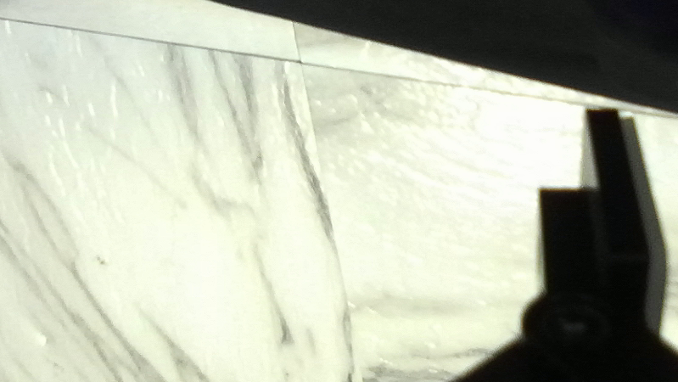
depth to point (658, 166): 215 mm
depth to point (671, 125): 208 mm
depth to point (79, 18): 298 mm
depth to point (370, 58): 245 mm
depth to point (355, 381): 327 mm
